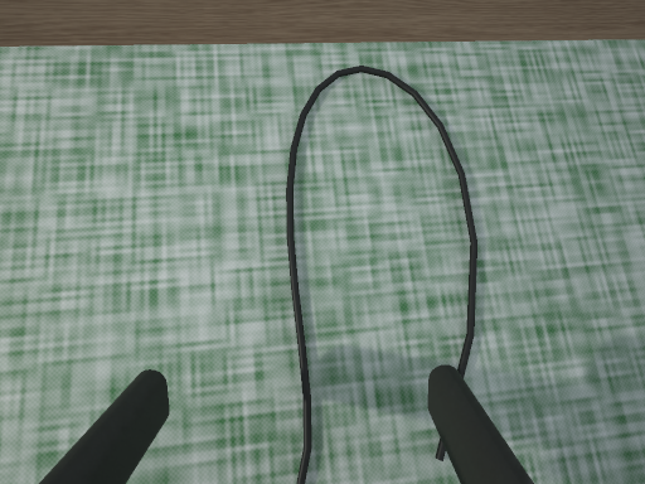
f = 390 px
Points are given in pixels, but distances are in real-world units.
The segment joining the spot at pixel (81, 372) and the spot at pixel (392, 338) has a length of 0.135 m.
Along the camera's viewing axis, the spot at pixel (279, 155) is 0.196 m out.
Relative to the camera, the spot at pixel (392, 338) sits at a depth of 0.179 m.
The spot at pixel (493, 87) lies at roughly 0.220 m from the camera.
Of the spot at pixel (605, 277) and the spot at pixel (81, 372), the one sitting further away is the spot at pixel (605, 277).
